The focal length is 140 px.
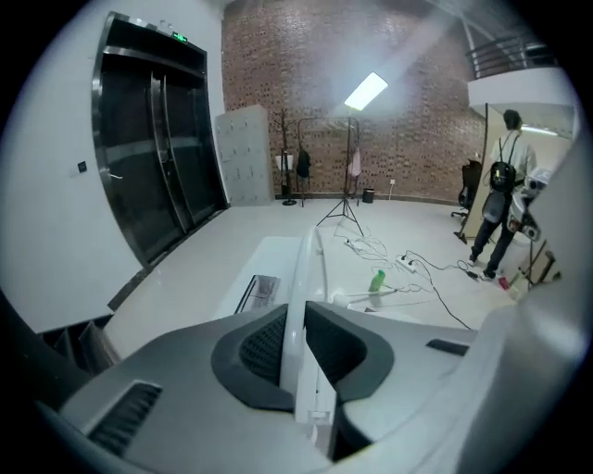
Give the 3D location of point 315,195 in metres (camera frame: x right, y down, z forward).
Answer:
(0.344, -0.797, 2.832)

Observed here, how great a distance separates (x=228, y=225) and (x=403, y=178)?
341.6cm

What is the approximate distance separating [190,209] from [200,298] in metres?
1.607

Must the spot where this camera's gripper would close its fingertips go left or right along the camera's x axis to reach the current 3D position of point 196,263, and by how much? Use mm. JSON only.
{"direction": "left", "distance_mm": 1130}

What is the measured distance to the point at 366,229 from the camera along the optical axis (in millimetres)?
1700

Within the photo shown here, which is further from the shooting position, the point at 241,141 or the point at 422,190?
the point at 422,190

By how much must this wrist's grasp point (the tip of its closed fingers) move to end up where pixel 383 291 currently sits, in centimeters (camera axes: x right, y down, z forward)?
(62.2, 37.4, 80.6)

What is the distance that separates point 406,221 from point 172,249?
339.8cm

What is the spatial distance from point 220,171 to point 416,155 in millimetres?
3870

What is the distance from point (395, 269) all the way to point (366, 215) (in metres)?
1.164

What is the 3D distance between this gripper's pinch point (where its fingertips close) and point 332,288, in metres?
0.993

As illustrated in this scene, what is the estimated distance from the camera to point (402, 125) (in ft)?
6.081

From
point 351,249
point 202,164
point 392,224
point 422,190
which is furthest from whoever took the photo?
point 422,190

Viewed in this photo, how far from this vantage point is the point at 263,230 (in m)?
1.848

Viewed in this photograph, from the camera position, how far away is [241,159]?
7.402 feet

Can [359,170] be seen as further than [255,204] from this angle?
No

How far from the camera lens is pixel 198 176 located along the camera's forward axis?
80.42 inches

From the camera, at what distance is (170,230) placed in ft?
5.221

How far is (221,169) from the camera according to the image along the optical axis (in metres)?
2.371

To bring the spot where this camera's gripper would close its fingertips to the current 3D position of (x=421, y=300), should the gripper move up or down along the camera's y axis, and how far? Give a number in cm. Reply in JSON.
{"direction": "down", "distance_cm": 43.9}

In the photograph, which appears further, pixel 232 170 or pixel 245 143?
pixel 232 170

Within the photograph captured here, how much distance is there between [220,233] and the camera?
1861 mm

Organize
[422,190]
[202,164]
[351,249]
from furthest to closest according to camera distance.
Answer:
[422,190]
[202,164]
[351,249]

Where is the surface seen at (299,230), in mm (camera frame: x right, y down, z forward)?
(12, -53, 1796)

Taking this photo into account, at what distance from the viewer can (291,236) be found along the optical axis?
5.528 ft

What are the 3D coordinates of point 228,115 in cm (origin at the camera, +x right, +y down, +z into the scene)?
(-121.8, -206.4, 183.9)

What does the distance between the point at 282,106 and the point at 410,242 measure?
2.973 m
